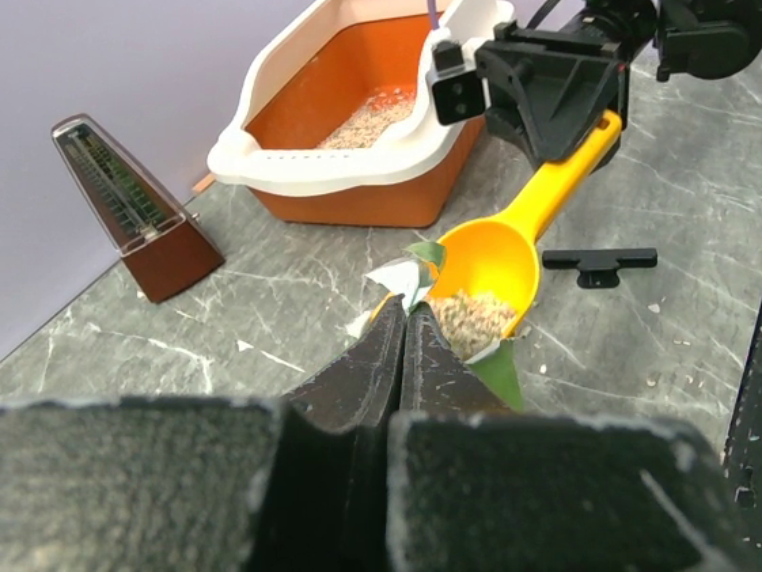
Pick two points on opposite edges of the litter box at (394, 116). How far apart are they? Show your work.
True span ~ 27.4 cm
Endpoints: (262, 51), (468, 152)
Span in pixels = sqrt((468 - 262)**2 + (152 - 51)**2) = 229 px
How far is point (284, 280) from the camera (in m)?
0.583
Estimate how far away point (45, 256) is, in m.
0.650
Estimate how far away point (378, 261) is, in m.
0.565
